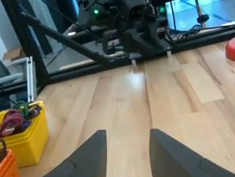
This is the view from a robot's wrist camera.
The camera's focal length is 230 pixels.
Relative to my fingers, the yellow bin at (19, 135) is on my left.
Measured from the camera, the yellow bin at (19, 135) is 350 mm away.
